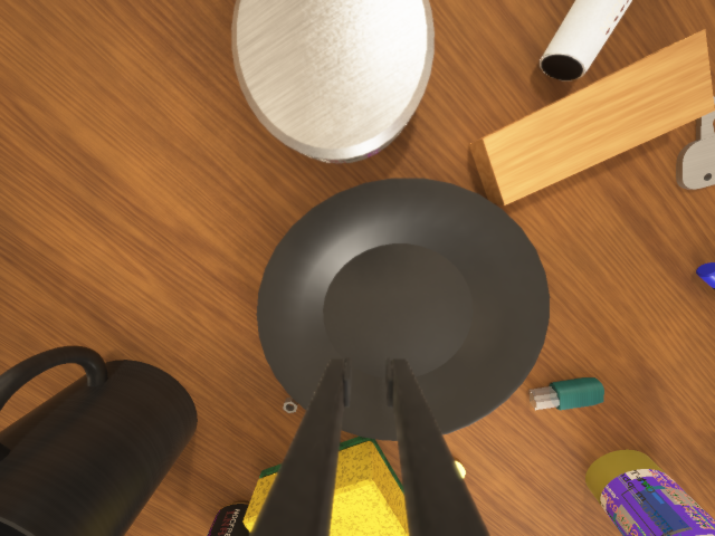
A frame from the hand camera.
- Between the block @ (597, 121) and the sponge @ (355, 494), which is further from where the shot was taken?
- the sponge
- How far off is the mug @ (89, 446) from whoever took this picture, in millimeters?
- 147 mm
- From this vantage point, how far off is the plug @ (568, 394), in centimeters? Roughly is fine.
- 18 cm
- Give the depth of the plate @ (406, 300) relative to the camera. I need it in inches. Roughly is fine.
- 7 in
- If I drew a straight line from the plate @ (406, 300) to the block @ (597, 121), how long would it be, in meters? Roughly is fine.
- 0.13 m
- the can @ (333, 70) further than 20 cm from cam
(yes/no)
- no
